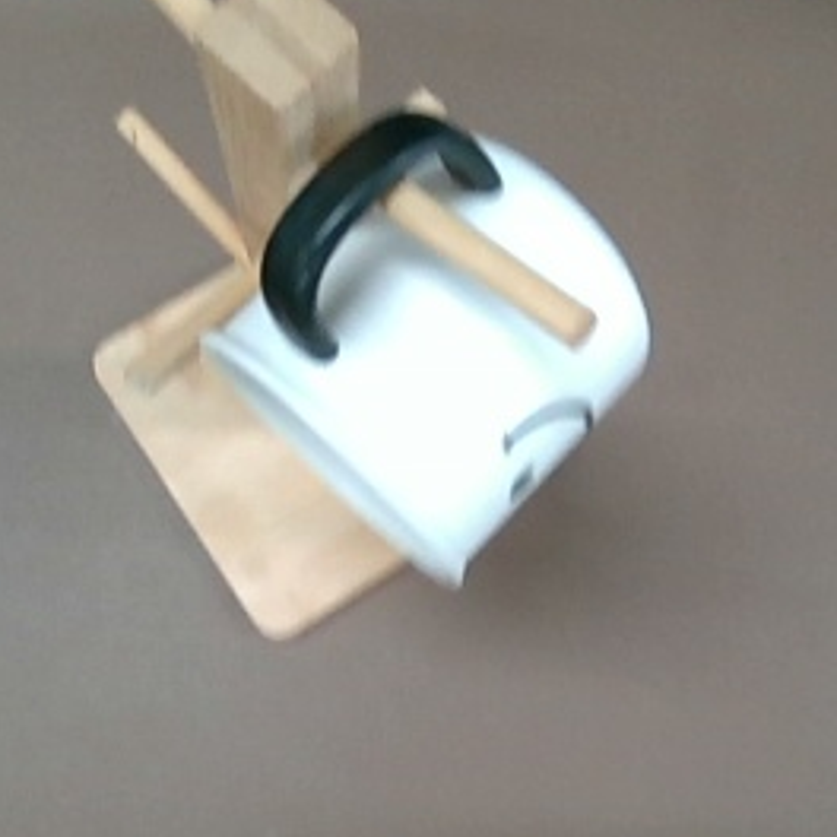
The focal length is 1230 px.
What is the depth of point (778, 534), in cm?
60.5
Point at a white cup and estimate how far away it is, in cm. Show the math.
Position in the image: (448, 401)
Endpoints: (321, 472), (583, 210)
Size in pixels = sqrt((583 - 321)**2 + (472 - 210)**2) = 371 px
Actual size ~ 9.4 cm
Distance = focal length * actual size / size in pixels = 1230 * 9.4 / 371 = 31.2 cm
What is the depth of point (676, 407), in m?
0.609
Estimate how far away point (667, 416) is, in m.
0.607
